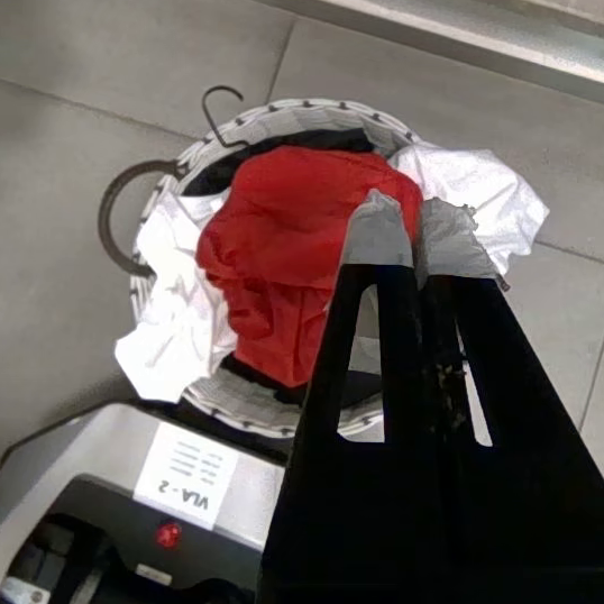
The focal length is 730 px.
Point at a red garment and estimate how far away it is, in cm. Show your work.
Location: (271, 241)
Opposite edges: (233, 328), (364, 154)
Apparent span = √((364 - 233)² + (328 - 154)²) = 218 px
Actual span ≈ 21.9 cm
Depth = focal length · actual span / apparent span = 730 · 21.9 / 218 = 73.3 cm
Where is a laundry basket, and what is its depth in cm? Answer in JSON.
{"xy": [236, 401], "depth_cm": 79.5}
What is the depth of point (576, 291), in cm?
109.7
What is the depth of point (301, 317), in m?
0.675
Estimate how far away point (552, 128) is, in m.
1.115
